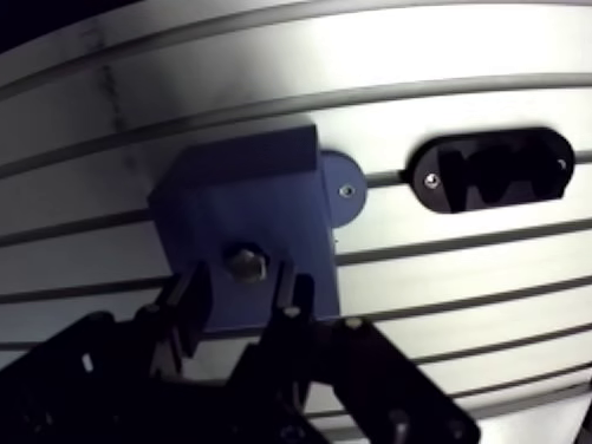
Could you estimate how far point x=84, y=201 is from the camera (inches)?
10.5
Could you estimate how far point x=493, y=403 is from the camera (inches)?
13.6
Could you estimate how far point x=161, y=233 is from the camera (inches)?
7.6
